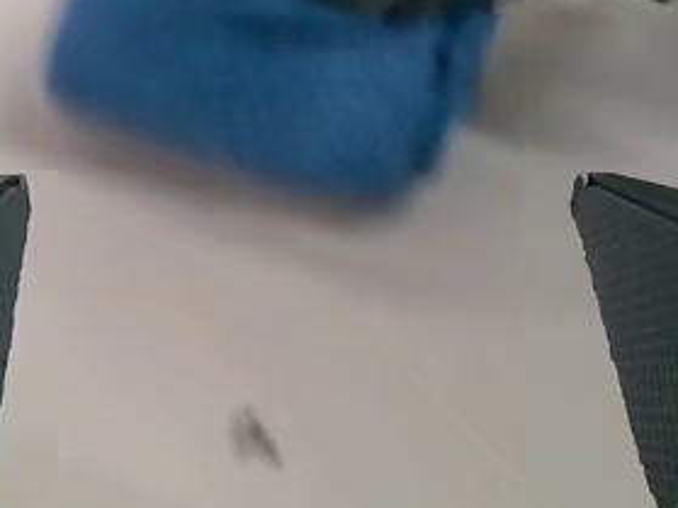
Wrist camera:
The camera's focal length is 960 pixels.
Q: Give me the range from the camera to the point at (x=302, y=176).
Options: 10.8 cm | 18.8 cm
A: 18.8 cm
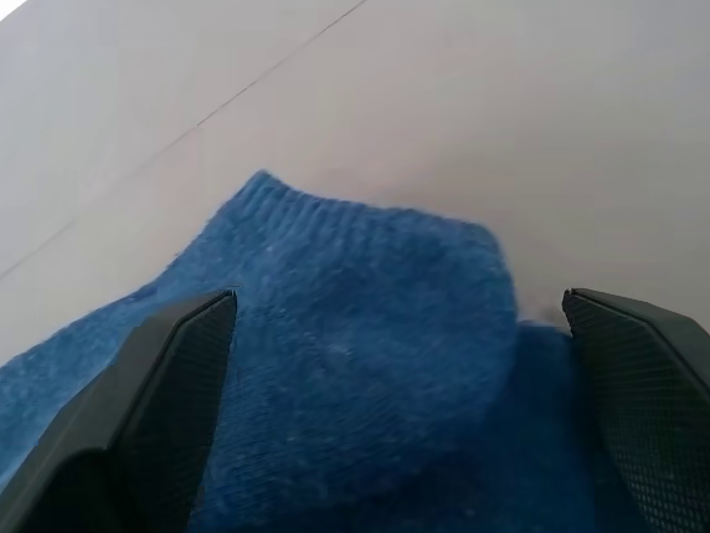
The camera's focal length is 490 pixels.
Q: Give me the range from the camera to the point at (x=41, y=349).
Options: 8.1 cm | 4.4 cm | 14.6 cm | 26.5 cm
A: 14.6 cm
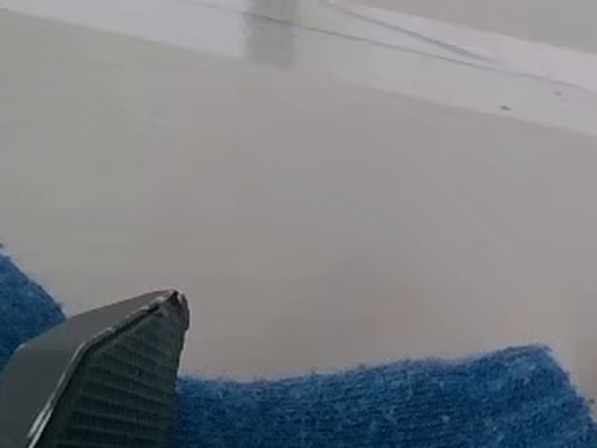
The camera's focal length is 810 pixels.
Q: Give me the range from the camera to the point at (x=498, y=408).
Options: 10.7 cm | 84.8 cm | 42.5 cm | 21.3 cm
A: 10.7 cm
